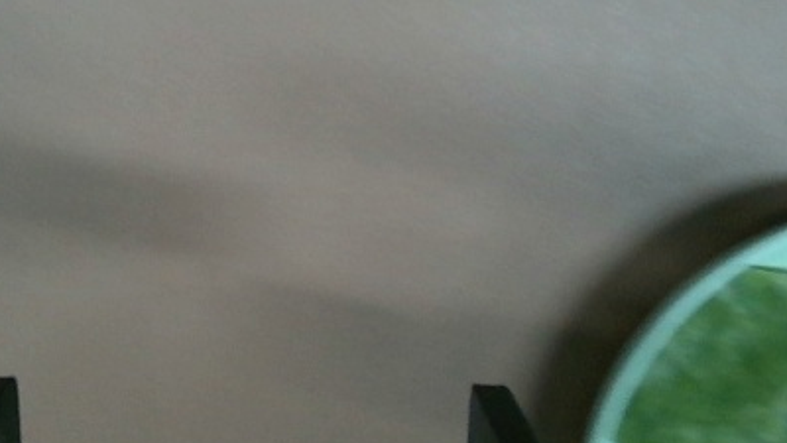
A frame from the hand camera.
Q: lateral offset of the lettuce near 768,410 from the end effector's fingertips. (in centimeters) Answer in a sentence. The off-center distance of the lettuce near 768,410 from the gripper centerline is 16.9 cm to the right.
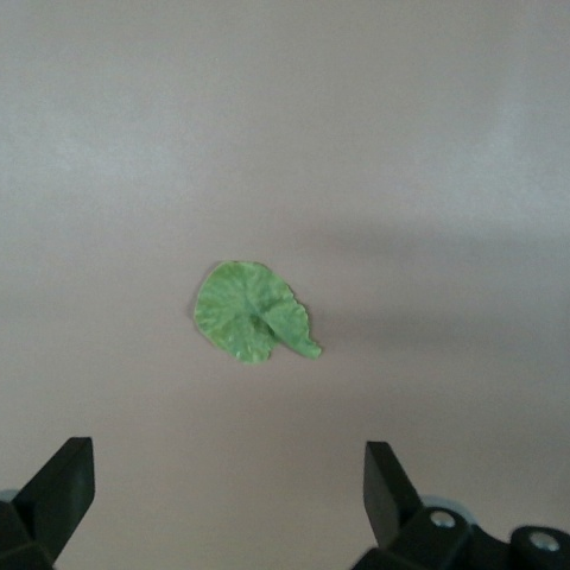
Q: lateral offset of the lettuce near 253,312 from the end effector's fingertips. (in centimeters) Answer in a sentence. The off-center distance of the lettuce near 253,312 from the gripper centerline is 0.4 cm to the right.
